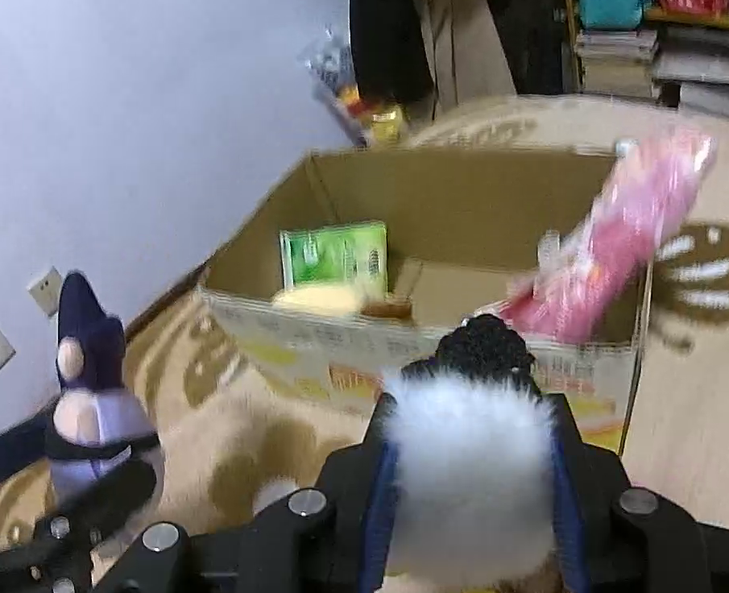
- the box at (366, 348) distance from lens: 9.7 inches
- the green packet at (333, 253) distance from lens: 13.6 inches
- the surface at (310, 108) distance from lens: 51.9 inches
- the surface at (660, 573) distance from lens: 2.0 inches
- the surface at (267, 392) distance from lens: 14.4 inches
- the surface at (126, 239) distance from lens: 44.2 inches
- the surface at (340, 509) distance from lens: 3.2 inches
